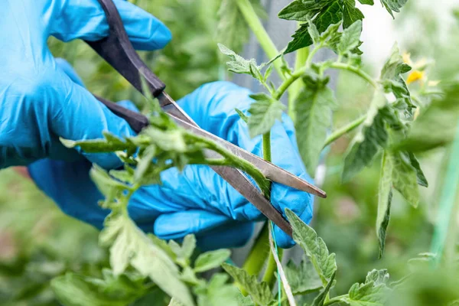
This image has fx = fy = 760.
**Question:** So how far is the green stem located at (236,162) from the metal scissor blade located at (239,151) (mm)? No need to be exact. Spell it out.
**Answer:** Forty-five millimetres.

**Question:** So how far is the spot at pixel (369,150) from the blue latex glove located at (194,184) (mm)? No need to be exact. Spell it out.
**Answer:** One hundred seventy-eight millimetres.

**Question:** So how far is the spot at pixel (66,133) from the spot at pixel (174,133) (mm)? No need to be exact. Spell it out.
**Answer:** One hundred seventy-four millimetres.

**Question:** the depth at the green stem located at (236,162) (mm)? No need to be exact. Spell it out.
**Answer:** Three hundred fifty-two millimetres.

**Question:** please estimate depth for the metal scissor blade located at (239,151)
Report lengths in mm. No need to be exact. Spell it out.
**Answer:** Three hundred ninety-six millimetres.

**Question:** How far does the camera sit from the blue latex glove located at (194,184) (mm)? No need to be exact. Spell it out.
**Answer:** Four hundred eighty-four millimetres.

**Question:** Compute the depth of the spot at pixel (42,151) in camera coordinates. Report lengths in mm. No need to be exact. Spell it out.
**Answer:** Four hundred ninety millimetres.

